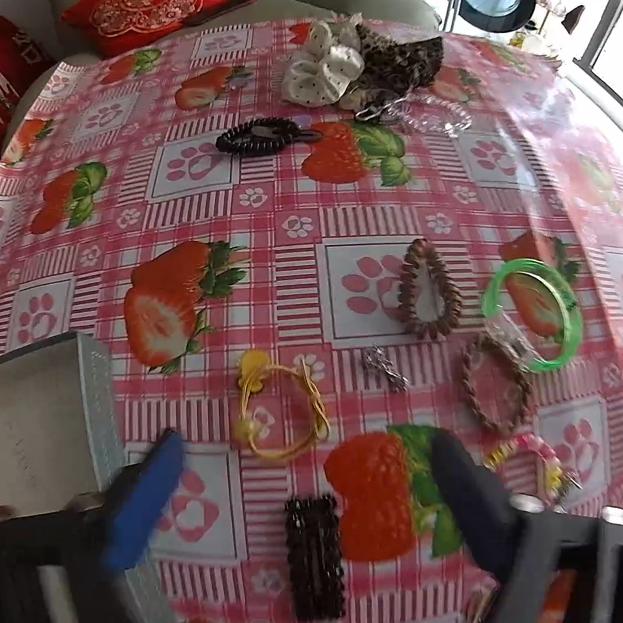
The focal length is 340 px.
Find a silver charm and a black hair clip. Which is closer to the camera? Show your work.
Silver charm: at (378, 363), depth ≈ 19.2 cm
Black hair clip: at (312, 524), depth ≈ 16.3 cm
Compare the depths: 16.3 < 19.2
Closer: black hair clip
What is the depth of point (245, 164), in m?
0.238
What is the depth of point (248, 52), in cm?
29.6
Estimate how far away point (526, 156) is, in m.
0.240
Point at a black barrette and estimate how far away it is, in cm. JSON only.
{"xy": [263, 136], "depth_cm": 23.6}
